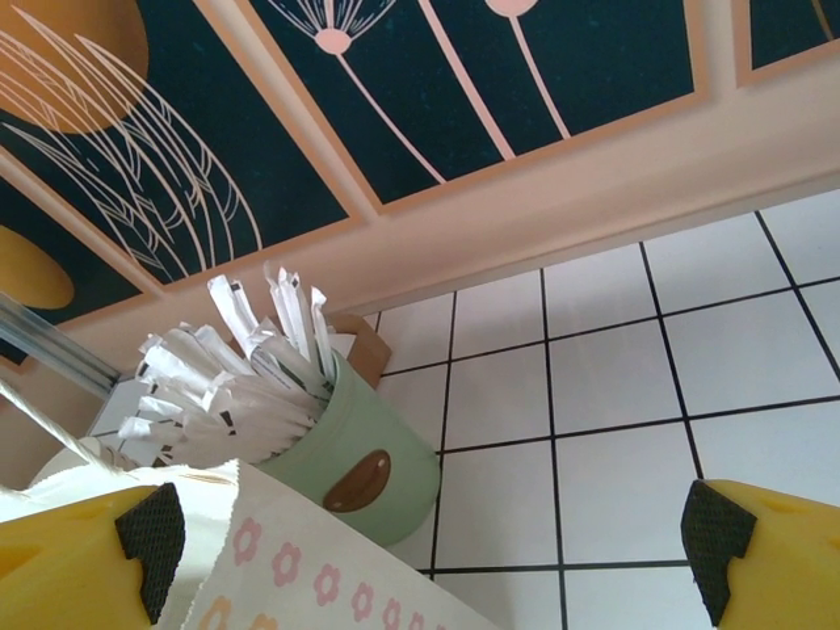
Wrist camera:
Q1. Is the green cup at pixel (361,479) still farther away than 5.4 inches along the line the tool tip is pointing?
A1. yep

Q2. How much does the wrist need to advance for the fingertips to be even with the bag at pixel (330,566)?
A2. 6.6 centimeters or so.

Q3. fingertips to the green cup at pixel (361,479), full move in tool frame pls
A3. Shift 4.4 centimeters left, 19.3 centimeters down and 21.1 centimeters forward.

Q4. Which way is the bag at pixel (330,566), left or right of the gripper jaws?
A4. Left for the bag at pixel (330,566).

